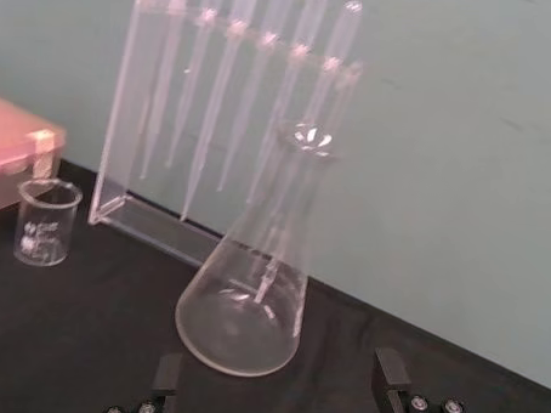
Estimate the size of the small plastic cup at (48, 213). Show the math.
Real span ~ 6.1 cm
Opposite edges: (45, 266), (51, 179)
Span in pixels = sqrt((51 - 45)**2 + (266 - 179)**2) = 87 px
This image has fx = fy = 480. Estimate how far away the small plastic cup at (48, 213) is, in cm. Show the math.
Depth = focal length * real span / span in pixels = 480 * 6.1 / 87 = 33.7 cm
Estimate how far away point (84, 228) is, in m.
0.382
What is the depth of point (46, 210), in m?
0.308
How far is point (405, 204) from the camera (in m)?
0.636
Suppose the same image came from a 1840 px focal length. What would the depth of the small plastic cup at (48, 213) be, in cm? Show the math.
Depth = focal length * real span / span in pixels = 1840 * 6.1 / 87 = 129.0 cm
